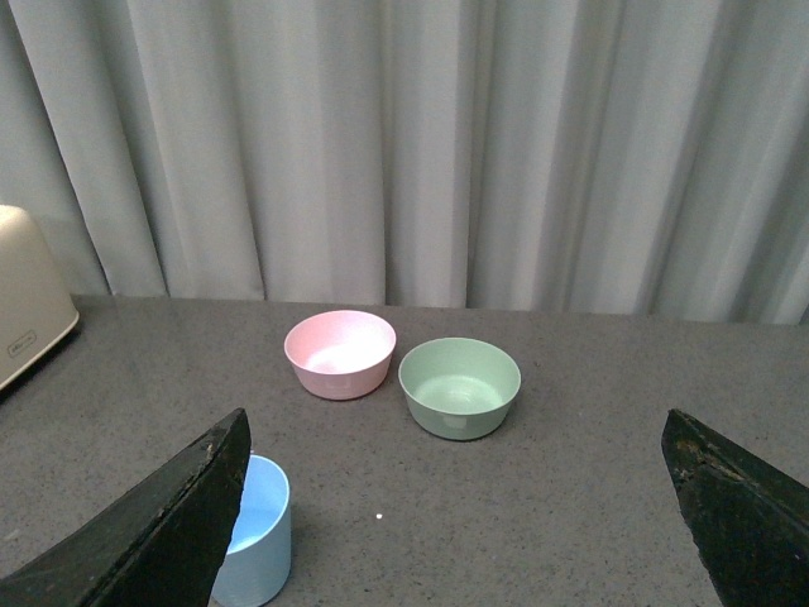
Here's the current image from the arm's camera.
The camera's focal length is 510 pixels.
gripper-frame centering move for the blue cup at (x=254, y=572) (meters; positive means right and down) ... [-0.10, 0.23]
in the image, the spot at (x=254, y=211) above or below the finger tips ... above
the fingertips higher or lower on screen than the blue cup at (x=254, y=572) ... higher
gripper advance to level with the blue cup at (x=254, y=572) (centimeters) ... 11
